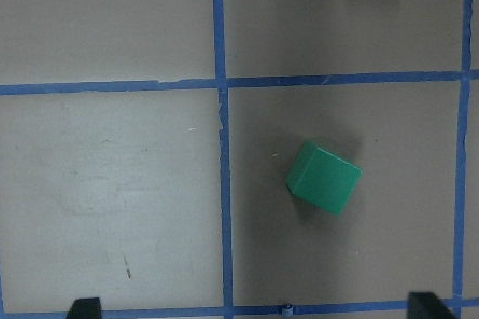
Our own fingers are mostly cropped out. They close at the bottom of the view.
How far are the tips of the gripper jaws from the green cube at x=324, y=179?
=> about 30.7 cm
